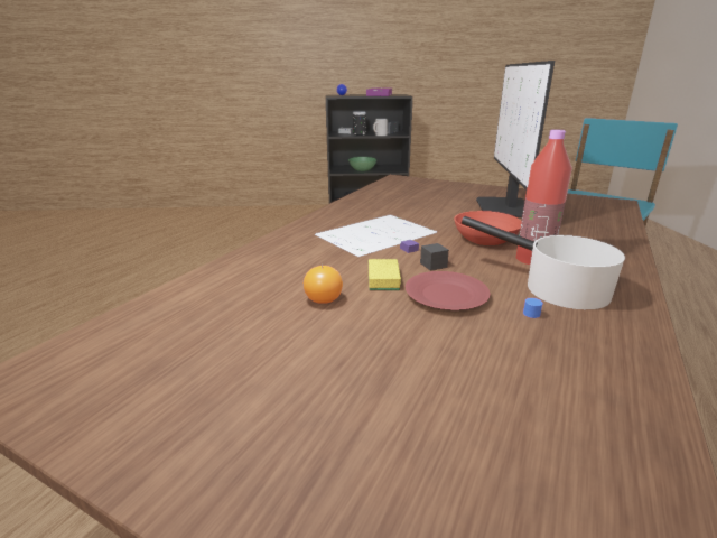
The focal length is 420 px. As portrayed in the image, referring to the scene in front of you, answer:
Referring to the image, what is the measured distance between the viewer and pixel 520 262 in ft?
3.450

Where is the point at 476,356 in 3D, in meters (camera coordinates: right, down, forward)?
(0.197, 0.146, 0.704)

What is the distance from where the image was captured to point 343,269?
1.019 meters

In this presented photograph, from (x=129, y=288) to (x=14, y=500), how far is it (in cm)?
131.3

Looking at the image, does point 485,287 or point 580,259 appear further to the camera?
point 580,259

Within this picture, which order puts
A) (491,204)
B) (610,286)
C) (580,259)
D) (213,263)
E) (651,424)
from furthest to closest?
1. (491,204)
2. (213,263)
3. (580,259)
4. (610,286)
5. (651,424)

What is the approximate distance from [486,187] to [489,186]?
24 mm

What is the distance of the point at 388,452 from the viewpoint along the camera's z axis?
0.527 meters

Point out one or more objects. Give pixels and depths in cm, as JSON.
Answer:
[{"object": "bowl", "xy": [489, 219], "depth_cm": 124.6}, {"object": "block", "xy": [434, 257], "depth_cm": 99.7}, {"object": "pot", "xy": [561, 276], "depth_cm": 83.2}]

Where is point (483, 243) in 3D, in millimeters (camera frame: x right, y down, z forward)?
(335, -68, 1135)

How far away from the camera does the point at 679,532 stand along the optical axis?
1.423 ft

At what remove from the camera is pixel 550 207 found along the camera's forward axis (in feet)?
3.187

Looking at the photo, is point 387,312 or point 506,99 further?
point 506,99

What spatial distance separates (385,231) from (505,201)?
0.507m

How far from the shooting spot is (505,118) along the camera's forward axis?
4.906ft

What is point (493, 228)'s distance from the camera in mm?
956

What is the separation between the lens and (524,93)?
126.8cm

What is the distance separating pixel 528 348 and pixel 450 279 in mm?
261
